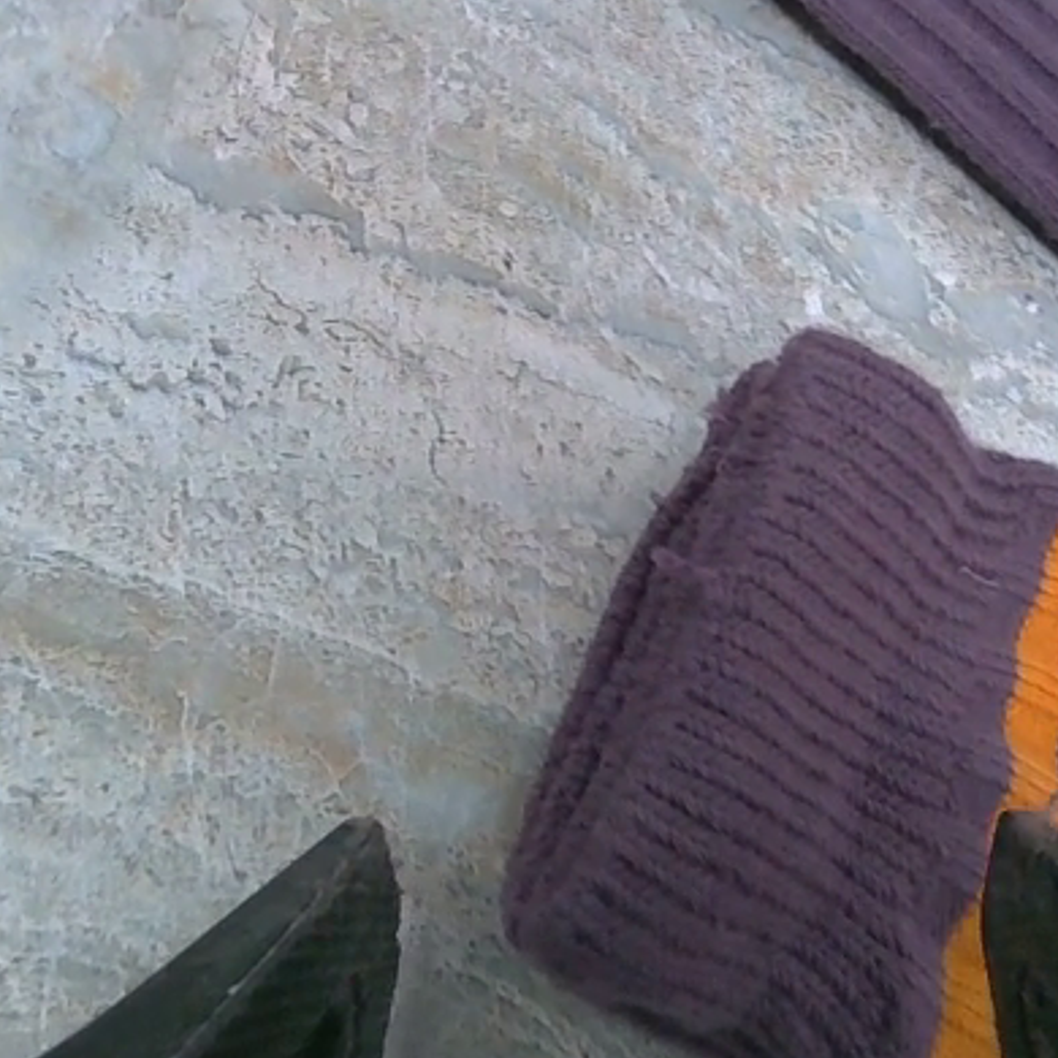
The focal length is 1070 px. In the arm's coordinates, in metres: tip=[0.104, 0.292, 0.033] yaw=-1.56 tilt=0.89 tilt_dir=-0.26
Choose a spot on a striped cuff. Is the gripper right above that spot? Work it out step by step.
Striped cuff: at (687, 1002)
Where the gripper would land: (692, 874)
Offset right in the picture ≈ 0.001 m
Offset up in the picture ≈ -0.010 m
Picture right, in the arm's axes = (cos(yaw), sin(yaw)) = (cos(-1.56), sin(-1.56)) = (0.011, -1.000)
Picture up, in the arm's axes = (-sin(yaw), cos(yaw)) = (1.000, 0.011)
Move = offset right × picture right + offset up × picture up = 0.001 × (0.011, -1.000) + (-0.010) × (1.000, 0.011) = (-0.010, -0.001) m
New position = tip + move = (0.104, 0.292) + (-0.010, -0.001) = (0.094, 0.291) m
Length of the move = √((-0.010)² + (-0.001)²) = 0.010 m
Lined up (within 0.02 m)? 0.010 < 0.02, so yes
